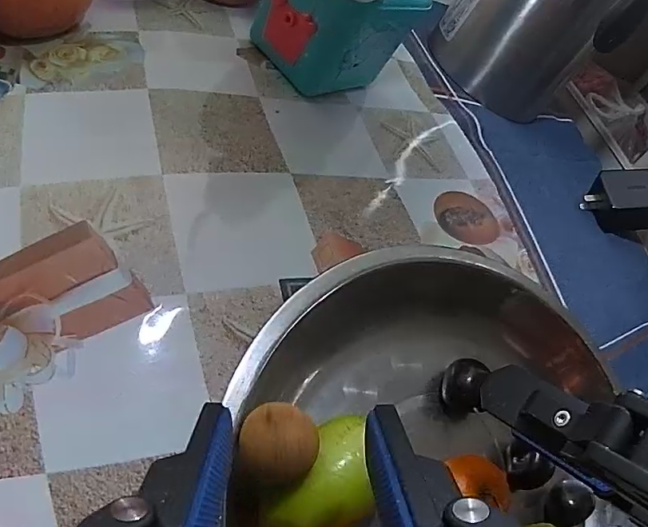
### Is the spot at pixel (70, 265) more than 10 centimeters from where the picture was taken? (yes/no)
Yes

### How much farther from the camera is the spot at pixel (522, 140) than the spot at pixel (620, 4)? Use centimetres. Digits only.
13.4

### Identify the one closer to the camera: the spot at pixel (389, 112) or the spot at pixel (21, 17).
spot at pixel (21, 17)

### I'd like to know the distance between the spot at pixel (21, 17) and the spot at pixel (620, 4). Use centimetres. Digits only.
36.7

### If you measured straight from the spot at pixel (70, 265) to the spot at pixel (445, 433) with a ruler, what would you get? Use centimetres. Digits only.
17.9

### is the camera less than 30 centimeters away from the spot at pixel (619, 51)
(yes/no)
No

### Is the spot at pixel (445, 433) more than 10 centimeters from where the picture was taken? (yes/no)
Yes

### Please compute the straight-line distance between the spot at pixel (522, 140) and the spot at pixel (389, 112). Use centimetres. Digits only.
14.3

